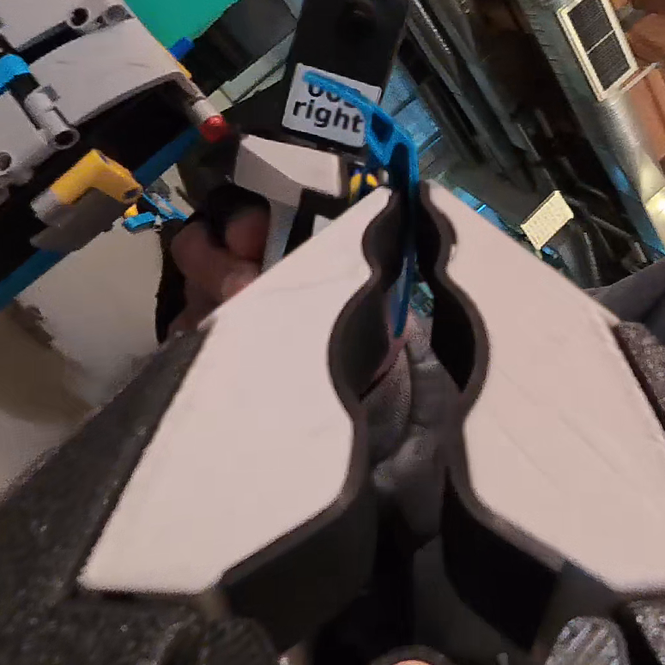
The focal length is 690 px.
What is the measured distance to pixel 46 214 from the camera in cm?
20.0

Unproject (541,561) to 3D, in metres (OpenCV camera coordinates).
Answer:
(0.021, 0.022, 0.068)

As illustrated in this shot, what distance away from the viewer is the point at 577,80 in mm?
4092

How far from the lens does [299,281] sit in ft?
0.344

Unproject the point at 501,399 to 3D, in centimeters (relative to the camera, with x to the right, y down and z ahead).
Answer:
(2.1, 0.8, 8.3)

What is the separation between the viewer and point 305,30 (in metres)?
0.287

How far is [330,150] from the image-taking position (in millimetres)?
299

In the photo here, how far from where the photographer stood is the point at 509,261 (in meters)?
0.105

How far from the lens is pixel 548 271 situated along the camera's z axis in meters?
0.102

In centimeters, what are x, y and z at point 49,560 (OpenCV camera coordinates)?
(-2.5, 2.1, 7.2)

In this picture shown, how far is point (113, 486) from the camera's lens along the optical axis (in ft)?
0.257

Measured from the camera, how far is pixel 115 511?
7.6 centimetres
